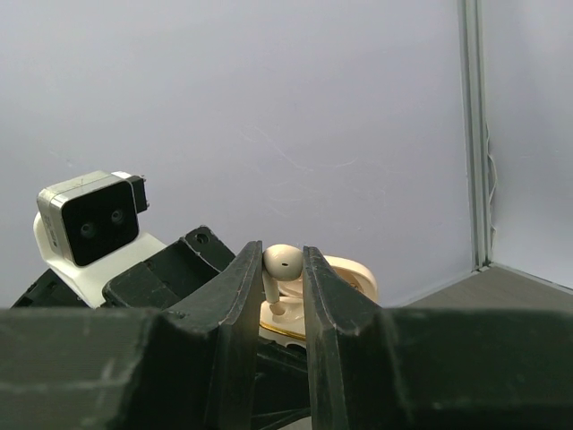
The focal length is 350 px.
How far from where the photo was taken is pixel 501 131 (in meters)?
0.710

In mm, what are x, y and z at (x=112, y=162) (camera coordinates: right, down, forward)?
(-263, -78, 522)

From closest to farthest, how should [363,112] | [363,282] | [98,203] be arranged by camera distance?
[363,282] < [98,203] < [363,112]

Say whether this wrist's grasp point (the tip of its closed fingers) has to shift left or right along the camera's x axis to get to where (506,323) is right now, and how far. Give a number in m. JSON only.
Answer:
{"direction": "right", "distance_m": 0.024}

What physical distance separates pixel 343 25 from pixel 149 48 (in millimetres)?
323

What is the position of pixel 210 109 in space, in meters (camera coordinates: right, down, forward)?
(-0.122, -0.166, 0.554)

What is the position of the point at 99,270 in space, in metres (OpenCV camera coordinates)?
(-0.105, 0.031, 0.195)

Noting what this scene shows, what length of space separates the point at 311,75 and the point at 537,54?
398mm

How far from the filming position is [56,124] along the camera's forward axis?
1.597 feet

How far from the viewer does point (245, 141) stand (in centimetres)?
58.5

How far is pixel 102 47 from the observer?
1.597 ft

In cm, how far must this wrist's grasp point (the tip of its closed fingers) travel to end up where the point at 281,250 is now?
0.5

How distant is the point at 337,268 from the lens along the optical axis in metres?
0.150

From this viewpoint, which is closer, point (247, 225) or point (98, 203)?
point (98, 203)

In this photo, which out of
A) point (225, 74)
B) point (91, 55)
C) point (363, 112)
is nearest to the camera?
point (91, 55)

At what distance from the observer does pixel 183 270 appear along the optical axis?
200mm

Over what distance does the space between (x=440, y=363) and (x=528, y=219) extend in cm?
83.0

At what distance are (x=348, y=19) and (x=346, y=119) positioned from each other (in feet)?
0.555

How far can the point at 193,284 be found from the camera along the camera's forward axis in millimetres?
197

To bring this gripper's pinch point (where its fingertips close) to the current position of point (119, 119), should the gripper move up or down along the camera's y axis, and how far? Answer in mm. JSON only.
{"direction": "up", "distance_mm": 158}

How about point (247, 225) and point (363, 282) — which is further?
point (247, 225)

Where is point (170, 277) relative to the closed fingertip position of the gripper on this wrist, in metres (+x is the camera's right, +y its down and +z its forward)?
(-0.062, 0.017, 0.044)

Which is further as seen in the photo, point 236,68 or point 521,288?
point 521,288

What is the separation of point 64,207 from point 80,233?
0.017 metres

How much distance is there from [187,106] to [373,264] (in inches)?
18.52

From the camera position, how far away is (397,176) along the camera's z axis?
27.79 inches

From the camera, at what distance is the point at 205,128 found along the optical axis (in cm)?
55.8
